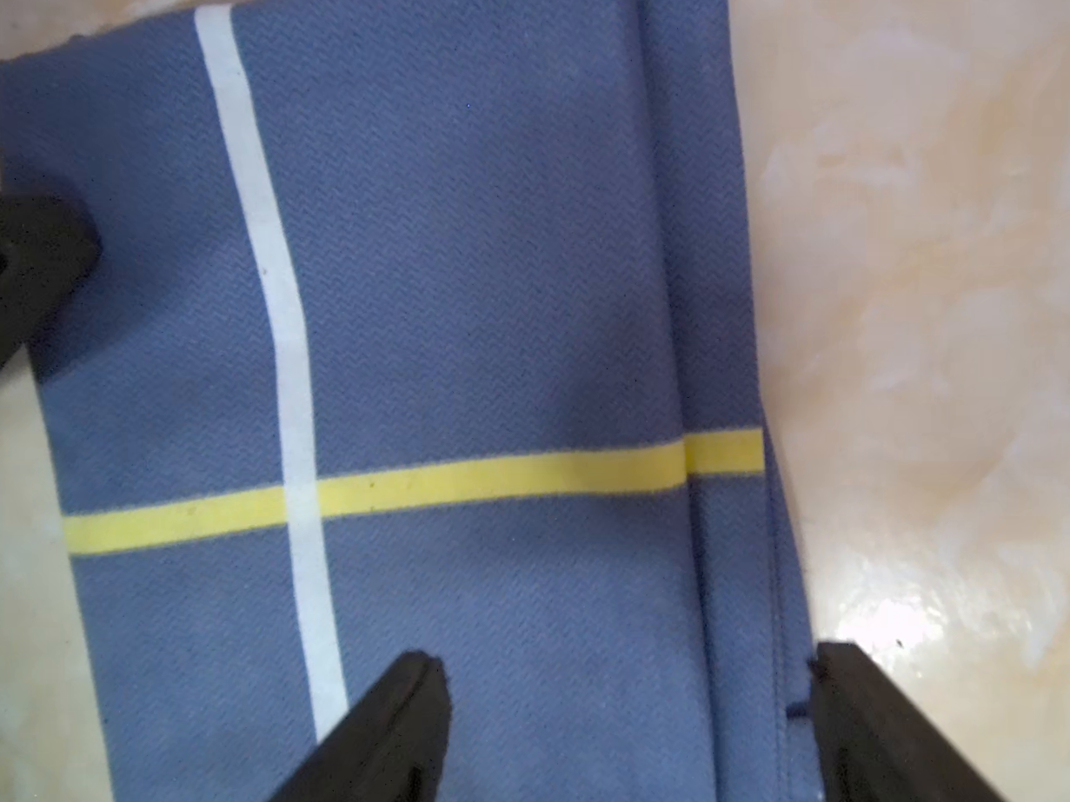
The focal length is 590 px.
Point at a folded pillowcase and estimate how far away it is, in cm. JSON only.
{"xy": [467, 299], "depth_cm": 13.0}
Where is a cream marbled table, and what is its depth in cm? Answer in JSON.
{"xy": [1047, 299], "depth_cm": 12.5}
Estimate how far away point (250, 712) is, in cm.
14.0
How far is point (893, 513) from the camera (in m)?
0.13
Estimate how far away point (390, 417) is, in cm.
13.3
